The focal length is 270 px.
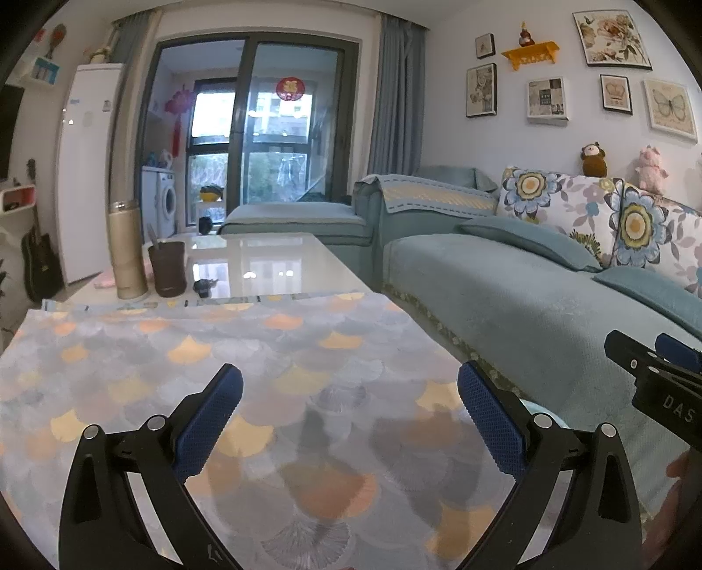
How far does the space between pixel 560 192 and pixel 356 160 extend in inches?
68.11

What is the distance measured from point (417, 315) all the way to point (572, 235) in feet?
2.339

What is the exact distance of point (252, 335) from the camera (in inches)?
12.88

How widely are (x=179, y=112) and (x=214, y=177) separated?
111.2cm

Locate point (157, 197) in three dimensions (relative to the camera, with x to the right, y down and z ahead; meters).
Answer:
(-2.144, -1.028, 2.295)

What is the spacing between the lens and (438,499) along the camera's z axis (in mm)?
140

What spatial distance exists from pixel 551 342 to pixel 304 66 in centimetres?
269.9

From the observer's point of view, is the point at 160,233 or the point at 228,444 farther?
the point at 160,233

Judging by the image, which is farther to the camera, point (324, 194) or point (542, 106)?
point (324, 194)

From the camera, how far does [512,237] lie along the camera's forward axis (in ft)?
2.879

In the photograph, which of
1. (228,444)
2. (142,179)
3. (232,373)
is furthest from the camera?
(142,179)

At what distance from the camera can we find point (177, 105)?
93.02 inches

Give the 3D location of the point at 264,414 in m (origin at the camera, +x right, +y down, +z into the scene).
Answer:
(-0.076, 0.109, 0.210)

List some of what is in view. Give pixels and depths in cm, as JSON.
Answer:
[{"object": "gold flask", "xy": [126, 250], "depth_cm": 34.4}, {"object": "brown cup", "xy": [168, 267], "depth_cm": 39.6}, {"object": "patterned tablecloth", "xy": [263, 359], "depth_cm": 28.4}, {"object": "table", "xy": [263, 262], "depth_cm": 63.3}]

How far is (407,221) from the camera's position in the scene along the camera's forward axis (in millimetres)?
1074

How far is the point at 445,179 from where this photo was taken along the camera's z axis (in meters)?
1.718

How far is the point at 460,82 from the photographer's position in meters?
1.550

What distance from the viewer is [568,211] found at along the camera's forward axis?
0.780 metres
